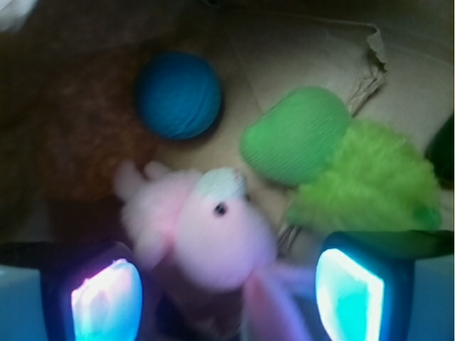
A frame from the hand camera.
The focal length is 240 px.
Operator: Looking at the picture, what's the actual width of the blue ball? Give it in millimetres.
Robot: 40 millimetres
Operator: From the camera, how far is the green toy? Give it in millimetres.
Robot: 72 millimetres
Operator: How far is the bunny from me, looking through this camera? Give it in millimetres.
Robot: 76 millimetres
